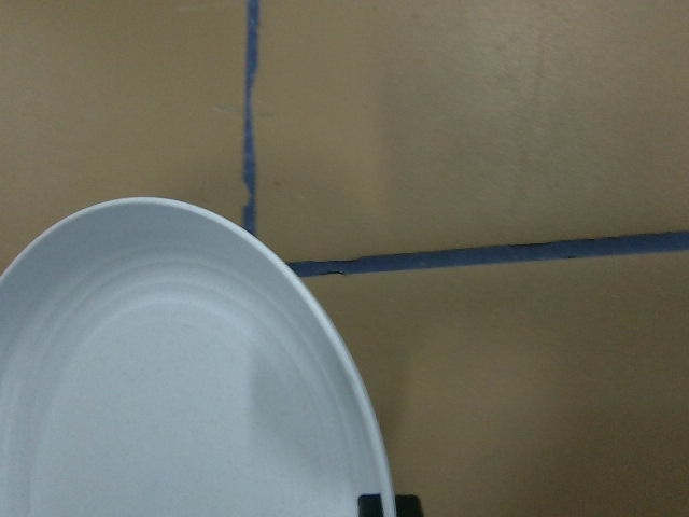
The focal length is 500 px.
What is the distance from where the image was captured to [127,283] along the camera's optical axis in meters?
0.207

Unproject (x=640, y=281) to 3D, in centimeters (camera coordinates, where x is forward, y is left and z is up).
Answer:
(25.3, -15.0, -1.3)

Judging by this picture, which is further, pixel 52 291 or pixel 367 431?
pixel 52 291

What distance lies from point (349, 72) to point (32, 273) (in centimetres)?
21.8

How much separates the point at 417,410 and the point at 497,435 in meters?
0.044

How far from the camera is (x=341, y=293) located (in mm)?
301

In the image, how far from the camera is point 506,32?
29.7 centimetres

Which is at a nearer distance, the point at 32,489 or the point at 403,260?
the point at 32,489

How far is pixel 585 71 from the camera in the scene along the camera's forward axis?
279 millimetres

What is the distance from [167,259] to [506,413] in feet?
0.610

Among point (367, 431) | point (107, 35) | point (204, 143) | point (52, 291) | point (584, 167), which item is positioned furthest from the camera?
point (107, 35)

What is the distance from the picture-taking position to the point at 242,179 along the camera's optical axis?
0.335m

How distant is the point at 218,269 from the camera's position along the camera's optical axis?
193 millimetres

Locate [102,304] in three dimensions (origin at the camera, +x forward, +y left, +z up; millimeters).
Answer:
(213, 104, -20)

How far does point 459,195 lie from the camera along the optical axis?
0.289 m

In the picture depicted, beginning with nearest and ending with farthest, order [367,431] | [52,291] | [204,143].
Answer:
1. [367,431]
2. [52,291]
3. [204,143]

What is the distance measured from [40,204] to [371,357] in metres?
0.291

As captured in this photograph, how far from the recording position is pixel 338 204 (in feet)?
1.022

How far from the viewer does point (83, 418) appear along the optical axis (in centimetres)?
21.5

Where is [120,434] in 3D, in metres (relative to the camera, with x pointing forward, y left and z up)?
(0.207, 0.094, -0.074)

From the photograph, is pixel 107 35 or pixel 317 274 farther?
pixel 107 35

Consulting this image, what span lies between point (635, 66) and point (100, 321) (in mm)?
300

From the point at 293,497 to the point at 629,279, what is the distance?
0.196 metres
